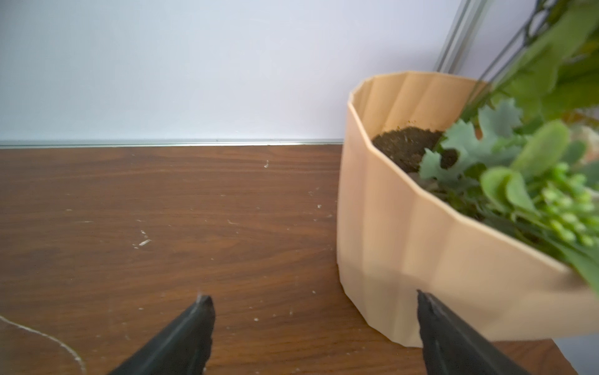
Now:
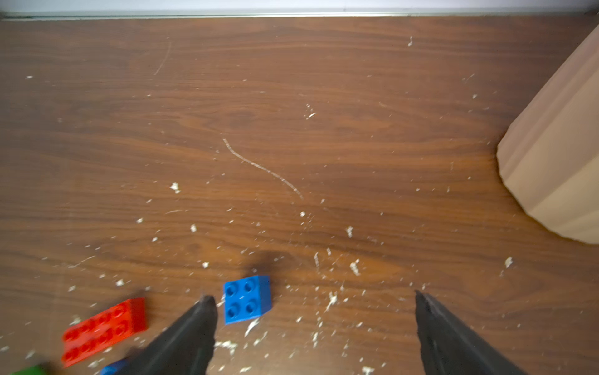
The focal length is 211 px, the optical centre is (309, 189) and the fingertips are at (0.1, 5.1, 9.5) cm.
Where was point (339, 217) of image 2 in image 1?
out of view
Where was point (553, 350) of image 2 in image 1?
out of view
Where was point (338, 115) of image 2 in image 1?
[177, 239]
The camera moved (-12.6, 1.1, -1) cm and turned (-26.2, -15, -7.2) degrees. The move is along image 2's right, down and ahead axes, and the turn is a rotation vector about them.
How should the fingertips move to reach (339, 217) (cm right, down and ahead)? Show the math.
Same point in image 1: out of view, so can't triangulate
Estimated depth ≈ 24.2 cm
Right of the camera = (x - centre x) × depth / focal length = (339 - 309) × 24.2 / 211 = 3.4 cm
Down from the camera = (y - centre y) × depth / focal length = (217 - 189) × 24.2 / 211 = 3.2 cm
From the fingertips = (right, down, depth) - fingertips = (3.4, 3.2, 24.2) - (0.1, 5.1, 9.5) = (3.3, -1.9, 14.7) cm
Between the fingers? no
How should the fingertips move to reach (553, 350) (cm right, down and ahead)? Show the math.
Same point in image 1: out of view, so can't triangulate
Estimated depth ≈ 18.5 cm
Right of the camera ≈ 21.6 cm
Down from the camera ≈ 13.4 cm
From the fingertips = (right, down, depth) - fingertips = (21.6, 13.4, 18.5) - (0.1, 5.1, 9.5) = (21.5, 8.3, 9.0) cm
Between the fingers? no
